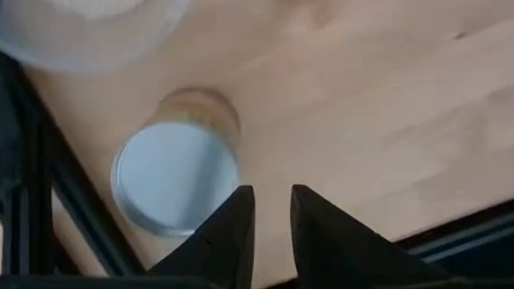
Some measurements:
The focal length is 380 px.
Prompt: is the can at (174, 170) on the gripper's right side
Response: No

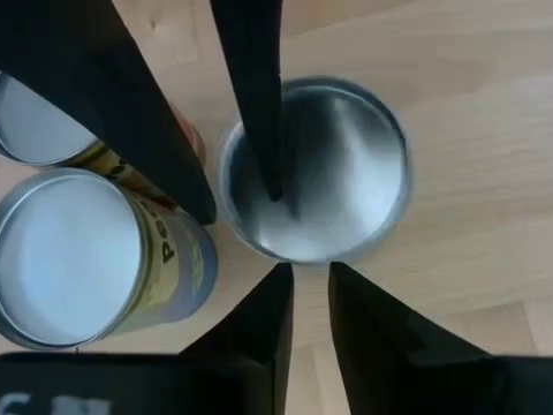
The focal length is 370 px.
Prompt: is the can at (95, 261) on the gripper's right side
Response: No

